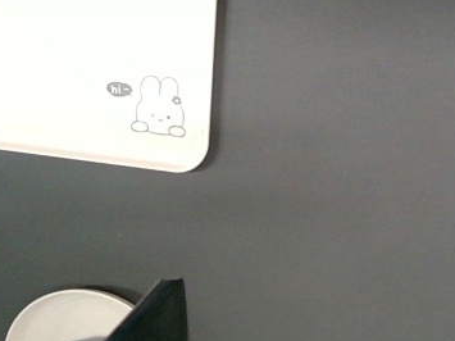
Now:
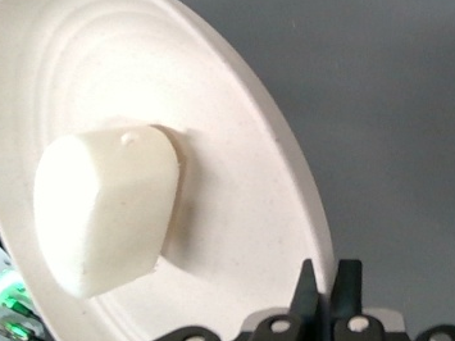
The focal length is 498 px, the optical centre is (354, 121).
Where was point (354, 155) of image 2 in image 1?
hidden
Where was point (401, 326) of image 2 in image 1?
on the gripper
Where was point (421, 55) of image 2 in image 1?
[222, 251]
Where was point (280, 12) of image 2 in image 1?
[110, 226]
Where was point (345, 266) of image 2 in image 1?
on the gripper
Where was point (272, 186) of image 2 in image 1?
out of view
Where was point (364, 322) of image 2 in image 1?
on the gripper
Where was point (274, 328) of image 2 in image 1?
on the gripper
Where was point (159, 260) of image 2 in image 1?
out of view
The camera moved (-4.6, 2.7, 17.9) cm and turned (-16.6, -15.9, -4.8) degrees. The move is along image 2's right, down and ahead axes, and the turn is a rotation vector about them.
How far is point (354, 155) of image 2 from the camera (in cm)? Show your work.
In image 1: hidden, so can't triangulate
Depth ≈ 47.8 cm
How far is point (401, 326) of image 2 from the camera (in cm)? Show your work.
In image 1: it moves with the camera, so can't triangulate
Depth ≈ 12.8 cm
